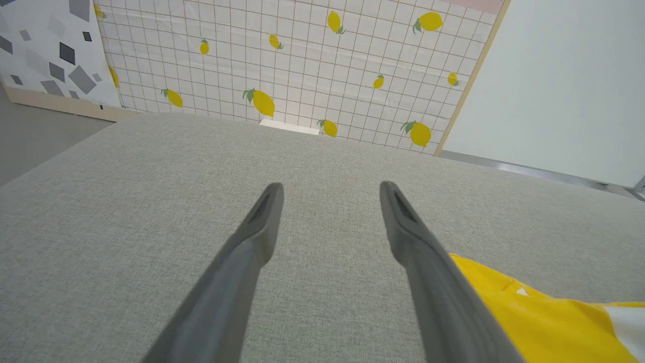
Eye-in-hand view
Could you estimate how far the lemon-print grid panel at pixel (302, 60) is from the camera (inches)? 32.1 in
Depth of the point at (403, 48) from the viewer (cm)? 77.0 cm
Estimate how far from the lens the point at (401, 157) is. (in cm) 40.2 cm
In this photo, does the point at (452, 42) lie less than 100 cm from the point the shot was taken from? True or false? true
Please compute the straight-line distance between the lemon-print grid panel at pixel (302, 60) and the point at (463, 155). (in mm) 857 mm
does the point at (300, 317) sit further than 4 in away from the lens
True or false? true
